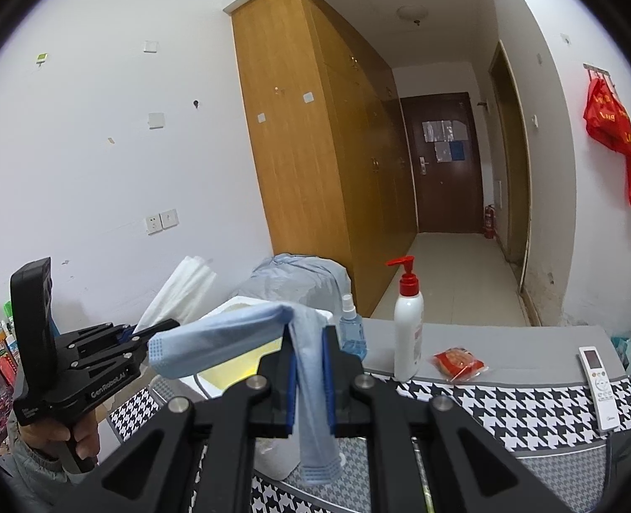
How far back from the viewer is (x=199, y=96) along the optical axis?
1.182 metres

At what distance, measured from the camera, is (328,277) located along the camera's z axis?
1.419 meters

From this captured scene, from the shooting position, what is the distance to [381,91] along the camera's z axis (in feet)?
7.577

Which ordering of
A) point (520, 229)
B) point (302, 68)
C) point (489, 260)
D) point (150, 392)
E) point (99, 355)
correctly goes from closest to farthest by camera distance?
point (99, 355)
point (150, 392)
point (302, 68)
point (520, 229)
point (489, 260)

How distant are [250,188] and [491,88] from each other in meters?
2.664

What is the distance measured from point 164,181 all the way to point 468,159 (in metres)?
3.561

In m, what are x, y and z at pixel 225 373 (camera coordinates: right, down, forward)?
(-0.140, 0.180, 0.351)

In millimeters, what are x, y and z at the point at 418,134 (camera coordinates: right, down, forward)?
(1482, -1747, 3169)

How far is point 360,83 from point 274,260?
5.258 ft

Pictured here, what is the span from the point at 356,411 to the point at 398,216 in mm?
2697

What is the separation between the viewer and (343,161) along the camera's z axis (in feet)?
4.695

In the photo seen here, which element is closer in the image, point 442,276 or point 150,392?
point 150,392

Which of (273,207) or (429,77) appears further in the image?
(429,77)

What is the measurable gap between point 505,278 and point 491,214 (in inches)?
53.67

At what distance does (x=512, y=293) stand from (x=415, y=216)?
2.117 meters

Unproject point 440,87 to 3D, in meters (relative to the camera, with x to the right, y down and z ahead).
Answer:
(1.767, -2.402, 2.723)

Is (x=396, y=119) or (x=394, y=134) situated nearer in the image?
(x=394, y=134)

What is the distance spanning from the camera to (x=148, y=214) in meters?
1.018

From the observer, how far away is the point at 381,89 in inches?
90.84

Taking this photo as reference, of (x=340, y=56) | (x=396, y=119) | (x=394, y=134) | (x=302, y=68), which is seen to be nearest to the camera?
(x=302, y=68)

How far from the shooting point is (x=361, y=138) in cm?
168.7

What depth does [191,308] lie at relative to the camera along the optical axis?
0.220m

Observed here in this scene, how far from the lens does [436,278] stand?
87.63 inches
